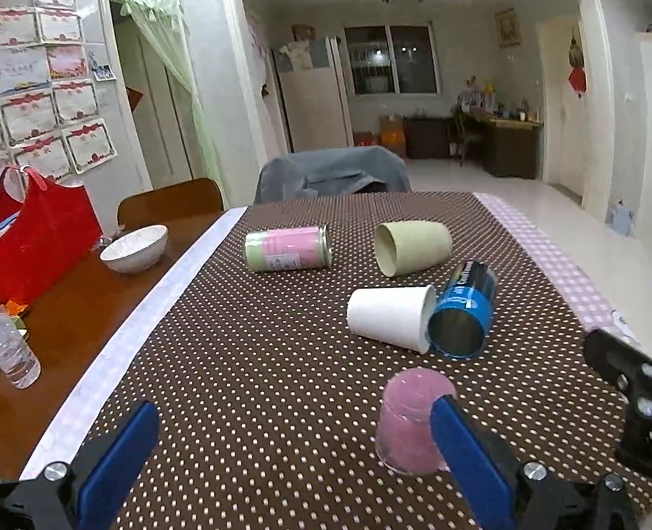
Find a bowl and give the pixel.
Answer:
[135,248]

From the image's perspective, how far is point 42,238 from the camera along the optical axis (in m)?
0.642

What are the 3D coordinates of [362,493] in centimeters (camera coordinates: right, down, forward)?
(3.2, 17.4, 21.1)

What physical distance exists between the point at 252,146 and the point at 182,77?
29.46 inches

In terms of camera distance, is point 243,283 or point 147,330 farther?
point 243,283

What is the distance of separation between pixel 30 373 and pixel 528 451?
0.659 metres

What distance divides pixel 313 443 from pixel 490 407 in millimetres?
170

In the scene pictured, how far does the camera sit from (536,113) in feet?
10.320

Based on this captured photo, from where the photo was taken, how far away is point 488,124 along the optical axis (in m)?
3.473

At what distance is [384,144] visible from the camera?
15.140 feet

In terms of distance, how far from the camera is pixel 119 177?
1.268 metres

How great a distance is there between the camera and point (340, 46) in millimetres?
4127

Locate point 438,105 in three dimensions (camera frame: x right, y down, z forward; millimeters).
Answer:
(1753, -2467, 4454)

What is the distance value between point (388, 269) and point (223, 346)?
259 mm

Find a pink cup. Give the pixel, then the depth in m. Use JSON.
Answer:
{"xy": [414, 426], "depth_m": 0.200}

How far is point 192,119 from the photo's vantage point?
212.5 cm

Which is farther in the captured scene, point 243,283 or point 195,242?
point 195,242

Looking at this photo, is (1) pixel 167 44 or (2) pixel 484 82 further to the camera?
(2) pixel 484 82

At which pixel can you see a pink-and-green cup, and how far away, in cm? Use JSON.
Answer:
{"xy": [288, 248], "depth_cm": 50.1}

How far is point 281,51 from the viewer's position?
321.2cm

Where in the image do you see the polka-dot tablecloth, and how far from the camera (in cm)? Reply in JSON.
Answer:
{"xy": [269, 356], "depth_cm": 36.4}
